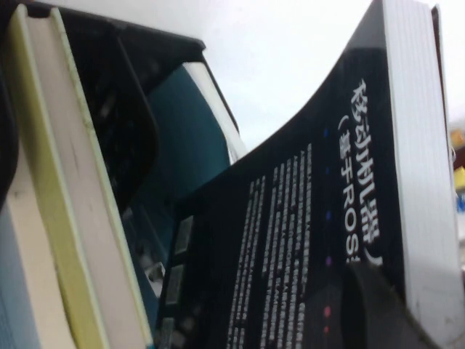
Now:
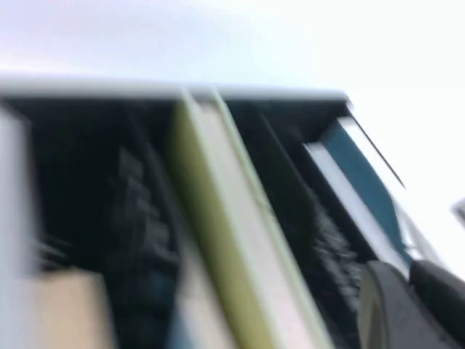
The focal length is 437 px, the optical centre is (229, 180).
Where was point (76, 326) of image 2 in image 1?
out of view
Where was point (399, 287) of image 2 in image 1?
on the gripper
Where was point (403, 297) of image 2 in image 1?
on the gripper
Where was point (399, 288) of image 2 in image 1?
on the gripper
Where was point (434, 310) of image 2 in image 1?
on the gripper
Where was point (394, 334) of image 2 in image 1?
on the gripper
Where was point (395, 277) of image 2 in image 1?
on the gripper
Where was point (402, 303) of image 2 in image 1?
on the gripper
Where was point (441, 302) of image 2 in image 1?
on the gripper
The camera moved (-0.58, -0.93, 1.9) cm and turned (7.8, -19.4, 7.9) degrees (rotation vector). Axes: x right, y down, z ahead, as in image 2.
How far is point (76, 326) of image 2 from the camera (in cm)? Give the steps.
Same point in image 1: out of view, so can't triangulate
Depth by eye ~ 21.3 cm
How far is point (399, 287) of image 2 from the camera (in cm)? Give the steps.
Same point in image 1: it moves with the camera, so can't triangulate
Depth by eye ~ 9.4 cm
